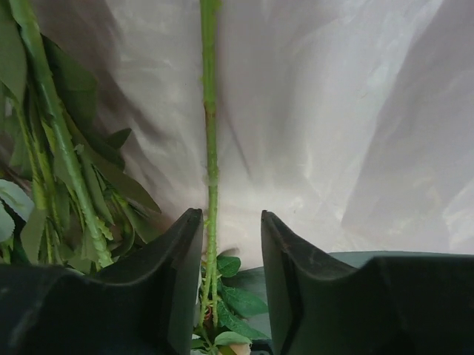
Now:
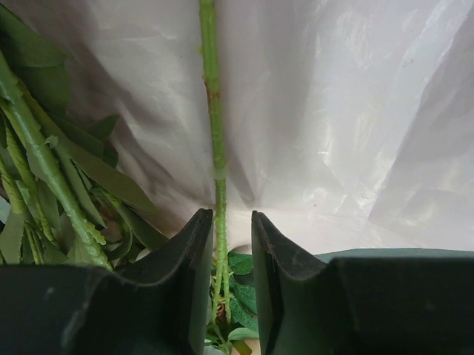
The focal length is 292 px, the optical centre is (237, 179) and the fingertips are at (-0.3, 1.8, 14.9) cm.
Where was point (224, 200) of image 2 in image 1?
[215, 205]
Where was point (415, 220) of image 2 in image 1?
[379, 226]
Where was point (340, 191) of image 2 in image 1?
[316, 200]
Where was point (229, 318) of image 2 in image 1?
[216, 322]
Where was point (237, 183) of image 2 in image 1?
[226, 190]
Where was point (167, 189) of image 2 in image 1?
[165, 194]
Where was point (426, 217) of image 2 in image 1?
[387, 223]
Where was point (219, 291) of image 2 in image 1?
[208, 293]
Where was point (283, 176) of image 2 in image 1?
[267, 185]
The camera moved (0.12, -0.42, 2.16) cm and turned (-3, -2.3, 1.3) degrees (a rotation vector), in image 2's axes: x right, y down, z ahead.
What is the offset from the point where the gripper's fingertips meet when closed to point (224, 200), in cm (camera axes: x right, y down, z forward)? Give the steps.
Same point in image 1: (215, 205)
Lens distortion: small
Corrected for the turn = (215, 205) rotated by (3, 2.3, -1.3) degrees = (227, 190)
Shift in y = 190 - 200 = -10 px
Pixels from centre = 190 - 179 = 11 px
Depth = (focal length * move down - pixels from centre * move ahead) / shift = (292 * (-0.42) - 11 * 2.16) / (-10) = (-122.64 - 23.76) / (-10) = -146.4 / (-10) = 14.6 cm
Right of the camera = (x - centre x) * depth / focal length = (224 - 237) * 14.6 / 292 = -0.6 cm
Down from the camera = (y - centre y) * depth / focal length = (200 - 179) * 14.6 / 292 = 1.0 cm
Offset = (right, down, depth) - fingertips = (-0.6, 1.0, 14.6) - (-0.3, 1.8, 14.9) = (-0.3, -0.8, -0.3) cm
Between the fingers? yes
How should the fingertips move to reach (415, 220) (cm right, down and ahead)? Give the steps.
Same point in image 1: (379, 226)
Lens distortion: small
Corrected for the turn = (379, 226) rotated by (3, 2.3, -1.3) degrees = (394, 208)
Shift in x = 394 - 415 = -21 px
Pixels from centre = 394 - 237 = 157 px
Depth = (focal length * move right - pixels from centre * move ahead) / shift = (292 * 0.12 - 157 * 2.16) / (-21) = (35.04 - 339.12) / (-21) = -304.08 / (-21) = 14.5 cm
Right of the camera ≈ 9.0 cm
Down from the camera ≈ 2.1 cm
Offset = (right, down, depth) - fingertips = (9.0, 2.1, 14.5) - (-0.3, 1.8, 14.9) = (9.3, 0.3, -0.4) cm
Between the fingers? no
